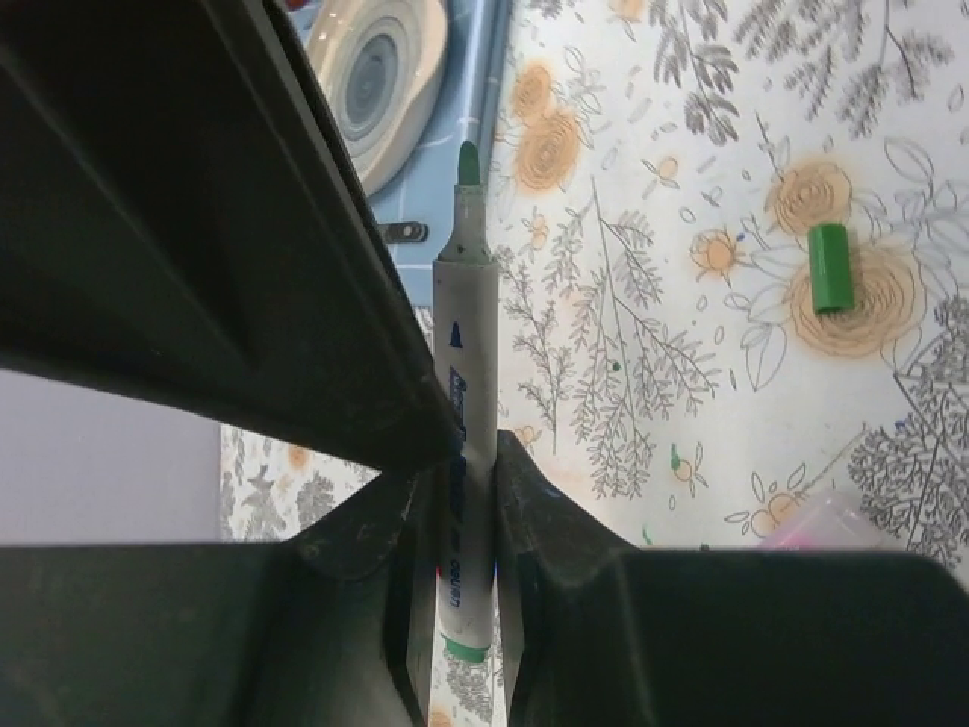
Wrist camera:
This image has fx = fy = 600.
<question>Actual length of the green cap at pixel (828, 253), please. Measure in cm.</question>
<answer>3.1 centimetres.</answer>
